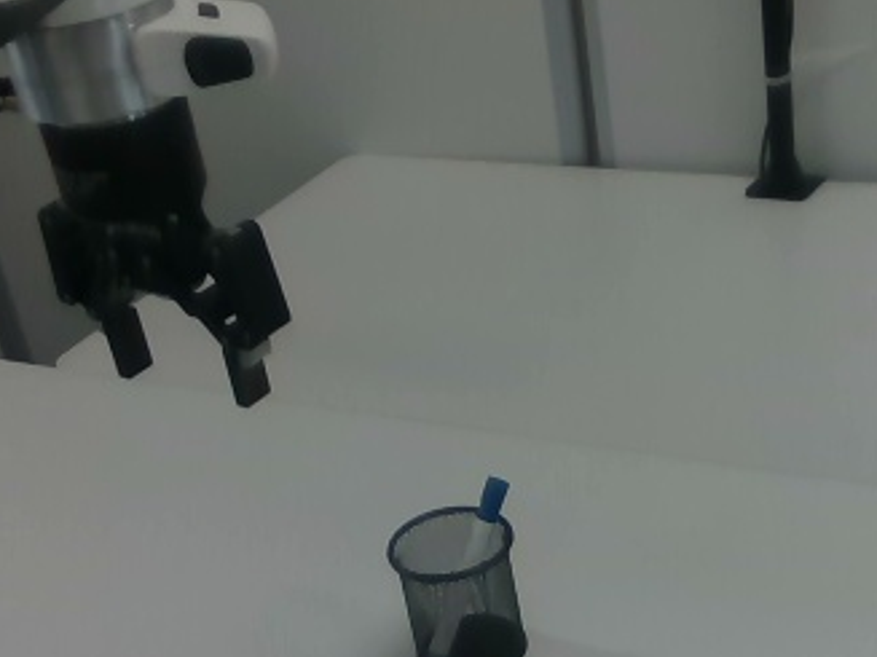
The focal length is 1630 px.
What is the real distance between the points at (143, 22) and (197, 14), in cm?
3.1
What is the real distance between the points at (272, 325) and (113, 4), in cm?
17.6
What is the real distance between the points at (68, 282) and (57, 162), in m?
0.105
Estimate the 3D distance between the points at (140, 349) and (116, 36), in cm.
21.4
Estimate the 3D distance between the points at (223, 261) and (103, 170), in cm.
7.2
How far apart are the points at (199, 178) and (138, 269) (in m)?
0.064
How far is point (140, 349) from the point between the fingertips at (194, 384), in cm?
4.5
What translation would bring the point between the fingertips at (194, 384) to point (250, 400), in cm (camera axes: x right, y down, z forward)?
3.7, 1.1, -3.1
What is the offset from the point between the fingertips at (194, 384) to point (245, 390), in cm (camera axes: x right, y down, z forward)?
3.5, 0.6, -3.6
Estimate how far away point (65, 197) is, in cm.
82.8
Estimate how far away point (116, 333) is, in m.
0.918
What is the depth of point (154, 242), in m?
0.849
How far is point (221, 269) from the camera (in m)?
0.829
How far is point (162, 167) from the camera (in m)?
0.815
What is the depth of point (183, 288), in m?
0.849
